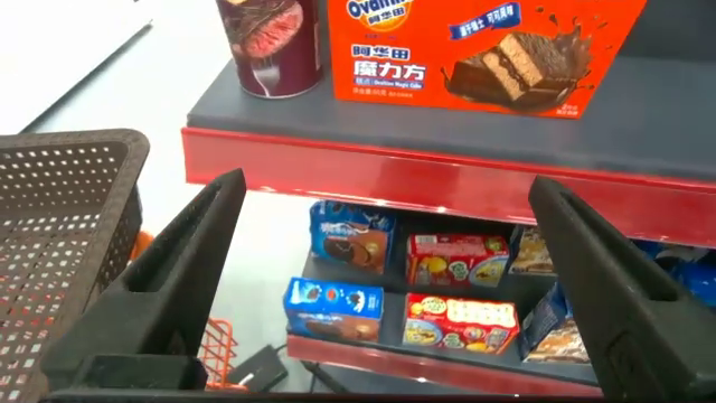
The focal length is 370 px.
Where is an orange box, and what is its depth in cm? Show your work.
Position in the image: (481, 50)
Edge pixels: (330, 59), (613, 59)
Span in pixels = 613 - 330 = 283 px
Physical span ≈ 17.1 cm
Distance = focal length × physical span / span in pixels = 370 × 17.1 / 283 = 22.4 cm
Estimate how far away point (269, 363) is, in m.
0.909
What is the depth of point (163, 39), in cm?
200.5
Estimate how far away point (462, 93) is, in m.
0.247
